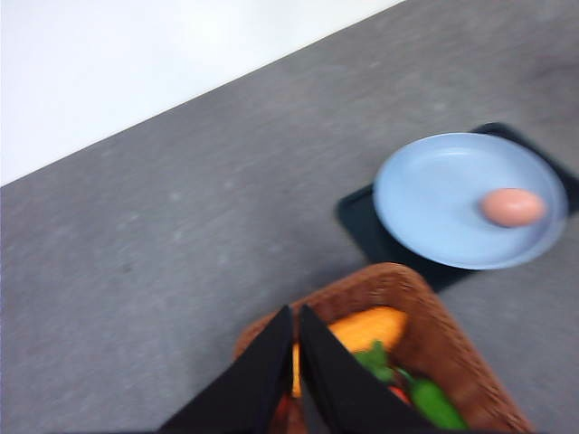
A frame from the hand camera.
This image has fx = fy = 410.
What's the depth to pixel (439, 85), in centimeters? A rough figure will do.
66

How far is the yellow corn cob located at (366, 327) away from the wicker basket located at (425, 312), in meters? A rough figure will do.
0.06

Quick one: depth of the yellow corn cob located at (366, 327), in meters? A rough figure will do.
0.39

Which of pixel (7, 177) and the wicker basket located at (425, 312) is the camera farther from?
pixel (7, 177)

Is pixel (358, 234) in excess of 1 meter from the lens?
No.

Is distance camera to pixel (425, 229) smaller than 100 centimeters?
Yes.

